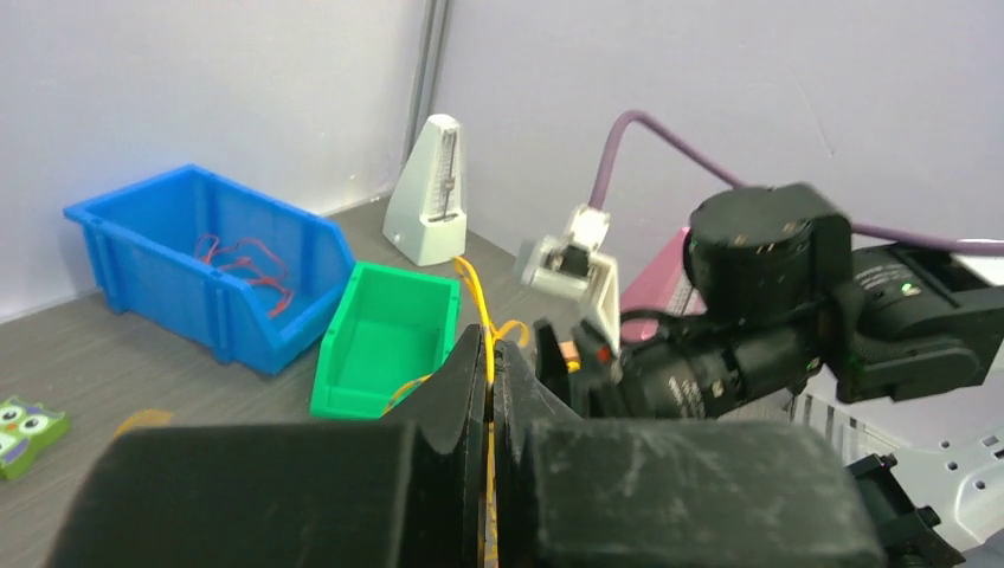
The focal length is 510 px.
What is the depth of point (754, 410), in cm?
66.9
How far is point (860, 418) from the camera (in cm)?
69.6
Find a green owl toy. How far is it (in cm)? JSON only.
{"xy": [32, 426], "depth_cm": 40.3}
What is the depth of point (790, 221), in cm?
23.9
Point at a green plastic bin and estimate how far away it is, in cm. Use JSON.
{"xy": [392, 330], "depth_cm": 61.7}
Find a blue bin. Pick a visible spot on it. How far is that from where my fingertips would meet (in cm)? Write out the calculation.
Where the fingertips would meet: at (491, 348), depth ≈ 14.9 cm
Blue bin: at (148, 221), depth ≈ 55.4 cm
Ahead = object depth - fingertip depth = 55.4 - 14.9 = 40.5 cm
Right of the fingertips ≈ -38.4 cm
Down from the fingertips ≈ -8.8 cm
Distance = sqrt(ahead^2 + right^2 + down^2) = sqrt(40.5^2 + (-38.4)^2 + (-8.8)^2) = 56.5 cm
